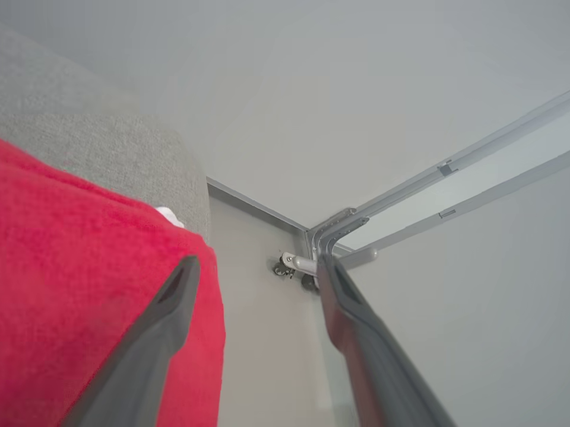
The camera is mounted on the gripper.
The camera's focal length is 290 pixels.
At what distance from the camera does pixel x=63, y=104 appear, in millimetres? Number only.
204
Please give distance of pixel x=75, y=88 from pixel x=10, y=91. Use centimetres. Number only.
5.2
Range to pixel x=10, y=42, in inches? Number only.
7.7
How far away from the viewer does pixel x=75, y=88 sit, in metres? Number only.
0.222
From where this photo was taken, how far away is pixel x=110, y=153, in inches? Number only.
8.5
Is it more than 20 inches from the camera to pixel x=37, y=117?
No
